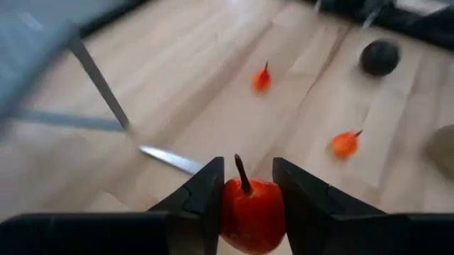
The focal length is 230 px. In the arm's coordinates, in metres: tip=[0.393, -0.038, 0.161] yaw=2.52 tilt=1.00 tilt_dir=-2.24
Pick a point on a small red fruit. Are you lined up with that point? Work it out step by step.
Small red fruit: pixel (250, 212)
Spot straight below the gripper: (226, 242)
Error right in the image ≈ -0.003 m
Error up in the image ≈ -0.023 m (measured in the arm's xy plane; from this camera angle, the point appears above the landing spot)
Image right, in the arm's axes = (cos(yaw), sin(yaw)) = (cos(2.52), sin(2.52)) = (-0.813, 0.582)
Image up, in the arm's axes = (-sin(yaw), cos(yaw)) = (-0.582, -0.813)
Move = error right * image right + error up * image up = -0.003 * (-0.813, 0.582) + (-0.023) * (-0.582, -0.813) = (0.016, 0.017) m
New position = tip + move = (0.393, -0.038) + (0.016, 0.017) = (0.409, -0.021) m
Distance to move = sqrt(0.016^2 + 0.017^2) = 0.023 m
Lined up (within 0.02 m)? 0.023 >= 0.02, so no
